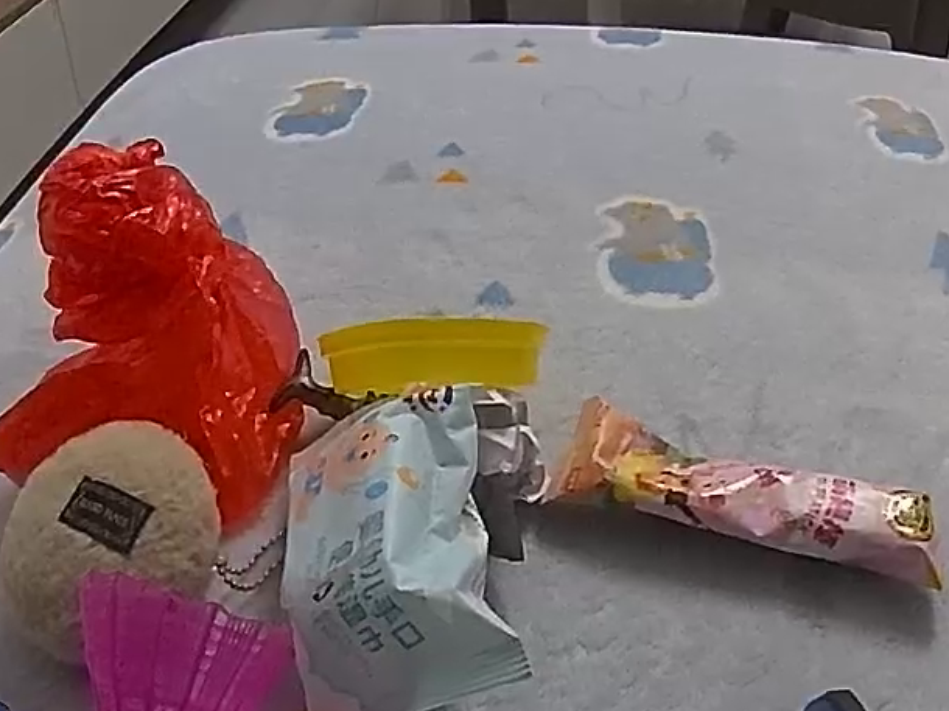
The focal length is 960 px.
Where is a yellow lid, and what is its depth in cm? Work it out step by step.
Pixel: (434, 349)
Endpoints: (323, 361), (542, 348)
Size in the image = sqrt((542 - 323)**2 + (361 - 348)**2) = 219 px
Physical size ~ 7.2 cm
Distance from the camera = focal length * physical size / size in the image = 960 * 7.2 / 219 = 31.6 cm
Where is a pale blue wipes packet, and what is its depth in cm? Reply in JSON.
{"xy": [394, 595], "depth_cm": 22.6}
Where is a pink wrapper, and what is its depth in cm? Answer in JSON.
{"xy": [745, 497], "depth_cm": 27.9}
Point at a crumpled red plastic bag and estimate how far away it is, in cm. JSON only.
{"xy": [157, 316], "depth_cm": 29.6}
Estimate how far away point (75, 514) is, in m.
0.262
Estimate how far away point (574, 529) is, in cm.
30.3
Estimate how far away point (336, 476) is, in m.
0.264
